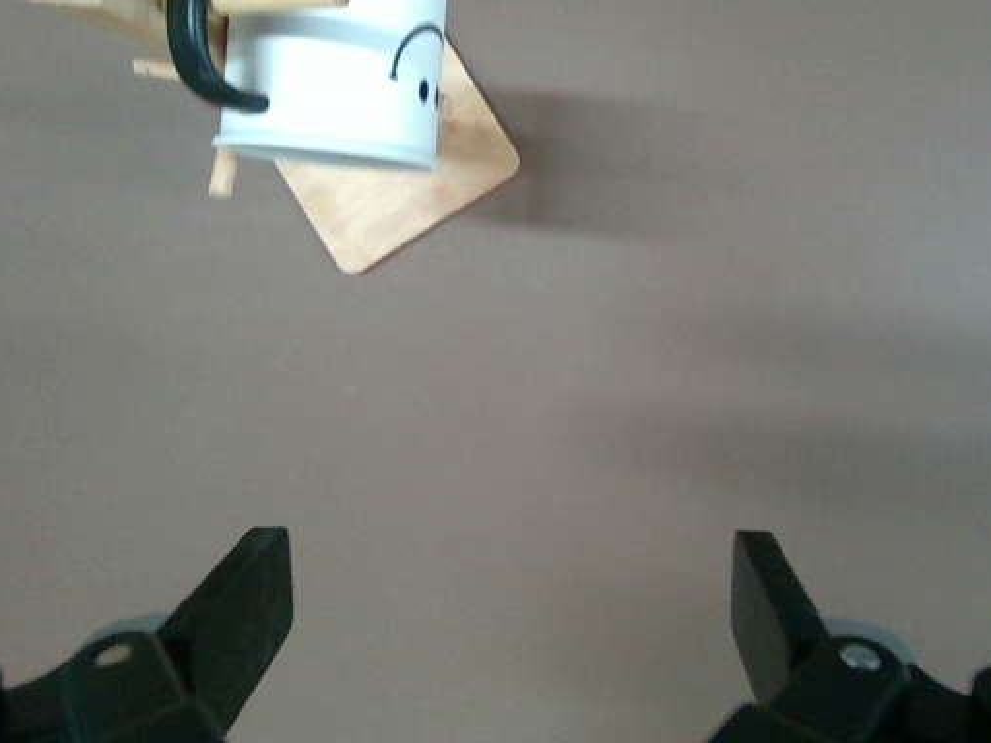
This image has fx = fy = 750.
Operator: Is the white smiley cup at (322, 84) leftwards compared to the claw? Yes or no?
Robot: Yes
Operator: Work out whether, in its camera frame, the gripper shifts up or down to point straight at the white smiley cup at (322, 84).
Robot: Up
Operator: Question for the scene: gripper goes 0.1 m ahead in its facing direction — is the white smiley cup at (322, 84) still beyond it? Yes or no?
Robot: Yes
